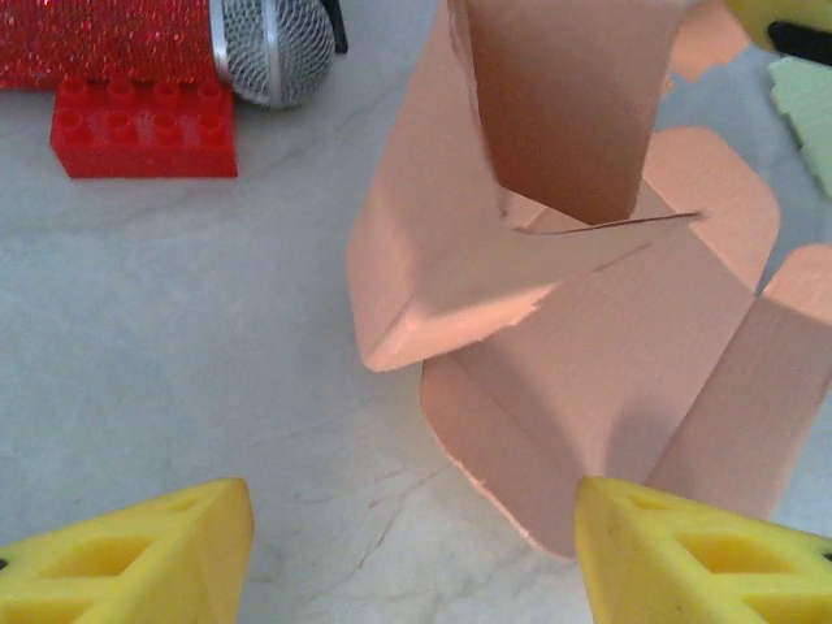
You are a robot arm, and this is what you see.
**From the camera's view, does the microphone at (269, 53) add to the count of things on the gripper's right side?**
no

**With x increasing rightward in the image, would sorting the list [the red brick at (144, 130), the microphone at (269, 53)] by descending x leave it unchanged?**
no

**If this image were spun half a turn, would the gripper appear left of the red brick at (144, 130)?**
yes

